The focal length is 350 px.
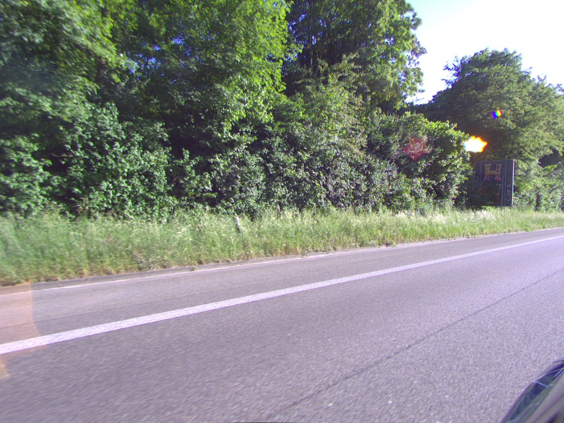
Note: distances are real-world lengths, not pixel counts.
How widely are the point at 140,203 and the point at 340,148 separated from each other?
11425mm

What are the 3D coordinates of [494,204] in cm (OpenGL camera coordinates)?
(1909, 59, -3271)

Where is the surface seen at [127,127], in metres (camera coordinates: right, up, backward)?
(-4.95, 2.59, -10.90)

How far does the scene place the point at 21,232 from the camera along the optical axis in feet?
25.6

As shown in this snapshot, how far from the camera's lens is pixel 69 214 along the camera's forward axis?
984 cm

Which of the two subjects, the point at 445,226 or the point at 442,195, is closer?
the point at 445,226

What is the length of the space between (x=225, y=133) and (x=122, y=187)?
4327 millimetres

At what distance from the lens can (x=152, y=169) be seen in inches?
444

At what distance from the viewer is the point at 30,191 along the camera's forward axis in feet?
29.8

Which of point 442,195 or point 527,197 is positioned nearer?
point 442,195

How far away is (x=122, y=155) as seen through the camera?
35.2 feet

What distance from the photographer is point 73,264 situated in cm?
690

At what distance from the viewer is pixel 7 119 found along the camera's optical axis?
8.53 m

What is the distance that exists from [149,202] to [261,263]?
4.99 m

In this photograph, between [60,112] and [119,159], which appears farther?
[119,159]

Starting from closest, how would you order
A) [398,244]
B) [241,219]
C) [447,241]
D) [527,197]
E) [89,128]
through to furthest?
[89,128]
[241,219]
[398,244]
[447,241]
[527,197]

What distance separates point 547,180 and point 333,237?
2123 inches

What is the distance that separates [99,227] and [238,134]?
6854 mm

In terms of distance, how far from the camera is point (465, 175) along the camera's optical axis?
28.9 m

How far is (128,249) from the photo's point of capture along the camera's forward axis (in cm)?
778

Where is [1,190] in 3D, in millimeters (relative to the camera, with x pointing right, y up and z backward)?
(-7375, 516, -8797)

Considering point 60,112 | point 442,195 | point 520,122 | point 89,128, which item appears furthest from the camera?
point 520,122

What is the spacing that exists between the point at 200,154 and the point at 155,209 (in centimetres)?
285
